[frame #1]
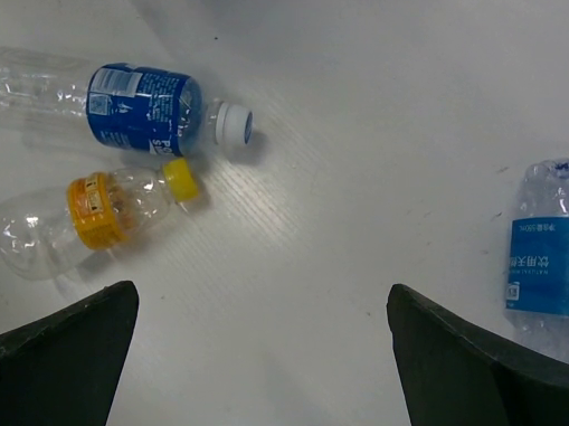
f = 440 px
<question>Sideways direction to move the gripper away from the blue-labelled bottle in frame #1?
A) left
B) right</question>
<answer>A) left</answer>
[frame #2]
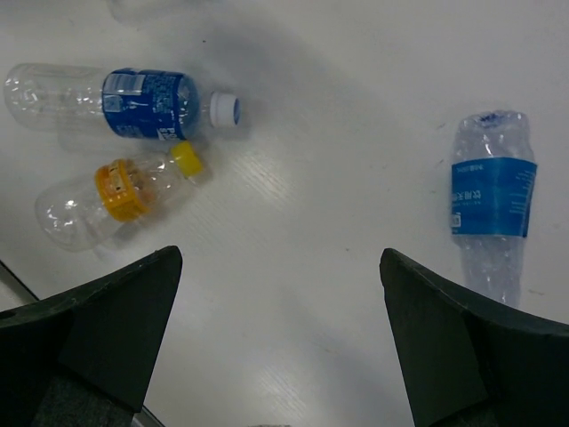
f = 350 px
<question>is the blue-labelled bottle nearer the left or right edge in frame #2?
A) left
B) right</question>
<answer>A) left</answer>
